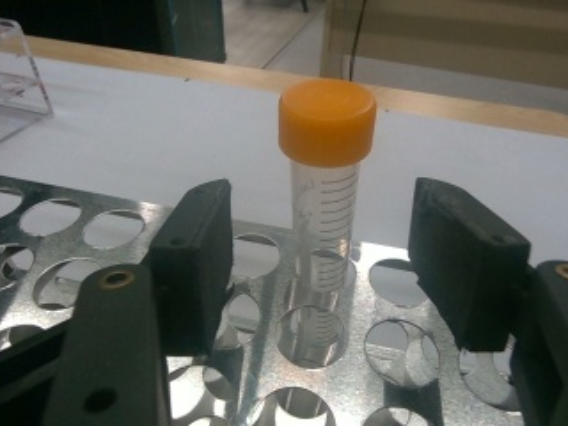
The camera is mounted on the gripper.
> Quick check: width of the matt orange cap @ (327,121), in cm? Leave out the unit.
2
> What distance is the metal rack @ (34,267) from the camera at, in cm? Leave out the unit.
11
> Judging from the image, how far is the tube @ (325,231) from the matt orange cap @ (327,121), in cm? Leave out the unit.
3
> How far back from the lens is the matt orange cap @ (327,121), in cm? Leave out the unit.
7
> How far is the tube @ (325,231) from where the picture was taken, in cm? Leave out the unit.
10
